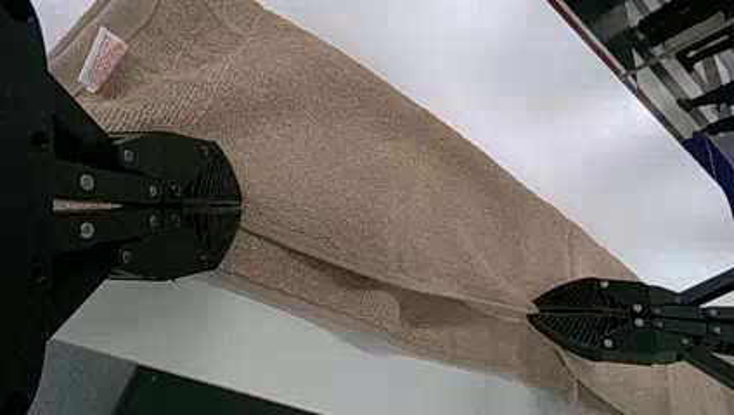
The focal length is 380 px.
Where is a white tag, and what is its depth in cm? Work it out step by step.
Pixel: (103, 59)
Edge pixels: (84, 86), (115, 35)
Apparent span = sqrt((115 - 84)^2 + (86 - 35)^2) = 60 px
Real span ≈ 2.9 cm
Distance from the camera = focal length * real span / apparent span = 380 * 2.9 / 60 = 18.4 cm
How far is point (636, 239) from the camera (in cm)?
48.1
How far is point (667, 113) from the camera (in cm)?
363.3
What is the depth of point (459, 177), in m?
0.30
